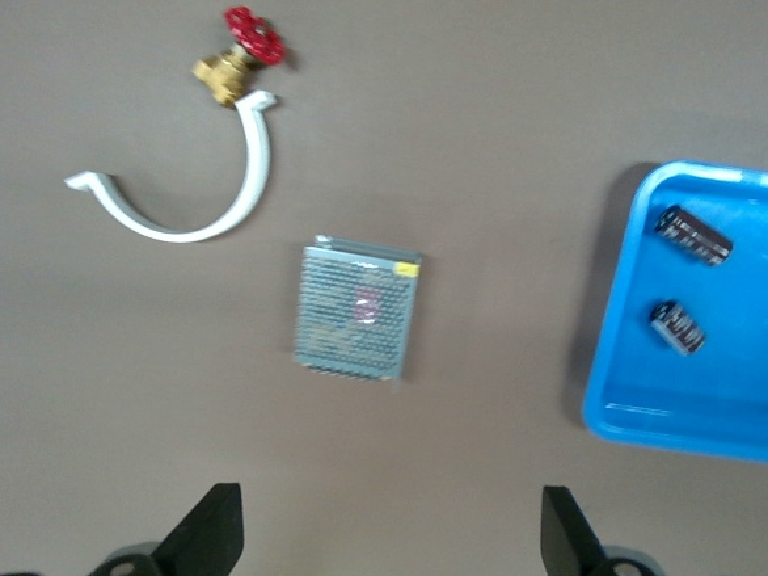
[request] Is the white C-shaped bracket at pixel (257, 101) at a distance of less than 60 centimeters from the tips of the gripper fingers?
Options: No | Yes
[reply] Yes
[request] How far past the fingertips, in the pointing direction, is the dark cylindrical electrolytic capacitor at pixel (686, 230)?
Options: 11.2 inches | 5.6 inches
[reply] 11.2 inches
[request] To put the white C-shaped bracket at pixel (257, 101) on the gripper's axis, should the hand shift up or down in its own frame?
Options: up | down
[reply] up
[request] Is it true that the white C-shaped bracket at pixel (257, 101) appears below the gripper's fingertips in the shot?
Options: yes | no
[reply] no
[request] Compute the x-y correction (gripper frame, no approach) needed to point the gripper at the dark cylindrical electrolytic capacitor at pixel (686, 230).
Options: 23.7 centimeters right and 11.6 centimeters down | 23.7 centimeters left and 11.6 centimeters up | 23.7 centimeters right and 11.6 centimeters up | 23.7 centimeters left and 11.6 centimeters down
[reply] 23.7 centimeters right and 11.6 centimeters up
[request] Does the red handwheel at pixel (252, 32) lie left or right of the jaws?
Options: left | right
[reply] left
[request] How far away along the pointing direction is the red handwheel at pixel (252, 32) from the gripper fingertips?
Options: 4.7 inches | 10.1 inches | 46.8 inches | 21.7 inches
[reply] 10.1 inches
